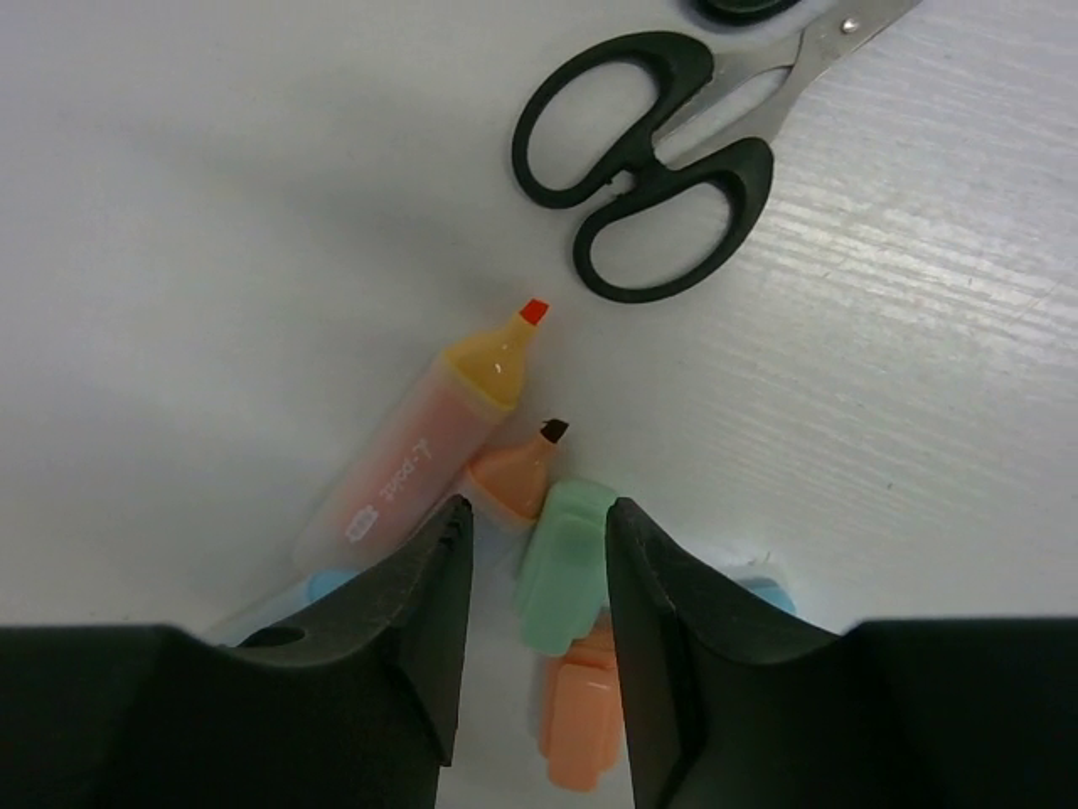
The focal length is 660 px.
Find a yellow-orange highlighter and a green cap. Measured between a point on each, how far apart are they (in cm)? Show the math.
Yellow-orange highlighter: at (421, 447), depth ≈ 17.1 cm
Green cap: at (565, 565), depth ≈ 16.8 cm
Difference in the image plane ≈ 4.7 cm
Depth difference = 17.1 - 16.8 = 0.3 cm
Distance = √(difference in the image plane² + depth difference²) = √(4.7² + 0.3²) = 4.7 cm
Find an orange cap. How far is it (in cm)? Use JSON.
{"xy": [581, 725], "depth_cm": 17.8}
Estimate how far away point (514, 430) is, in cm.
17.7
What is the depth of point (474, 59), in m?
0.157
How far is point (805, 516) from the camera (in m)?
0.170
